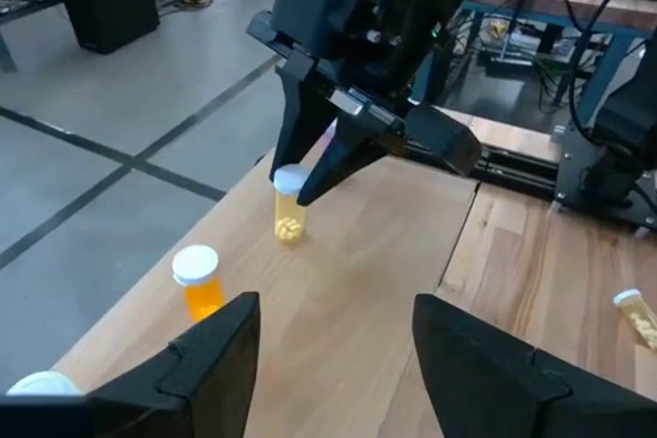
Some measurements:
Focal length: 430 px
Q: Nearest to the fingers out of the orange bottle at (199, 283) and the yellow bottle at (291, 221)?
[a] the orange bottle
[b] the yellow bottle
A: a
